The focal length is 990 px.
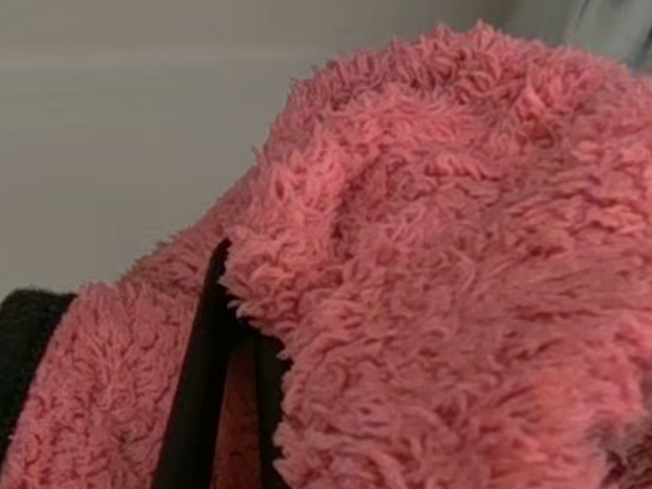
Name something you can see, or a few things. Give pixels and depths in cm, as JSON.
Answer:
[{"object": "towel", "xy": [514, 300], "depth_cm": 8.0}]

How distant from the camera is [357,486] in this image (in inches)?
2.83

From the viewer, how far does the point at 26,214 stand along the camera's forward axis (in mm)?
321

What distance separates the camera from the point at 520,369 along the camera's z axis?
7.5 centimetres

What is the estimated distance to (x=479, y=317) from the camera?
8.0 cm

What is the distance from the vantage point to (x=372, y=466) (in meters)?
0.073

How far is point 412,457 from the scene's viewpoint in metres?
0.072

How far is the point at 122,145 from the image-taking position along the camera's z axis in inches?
13.68

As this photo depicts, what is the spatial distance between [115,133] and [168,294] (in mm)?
248

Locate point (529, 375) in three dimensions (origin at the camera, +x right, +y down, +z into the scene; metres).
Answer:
(0.015, 0.010, 0.075)

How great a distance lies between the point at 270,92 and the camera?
377 millimetres

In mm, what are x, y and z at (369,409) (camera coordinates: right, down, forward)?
(3, 13, 76)
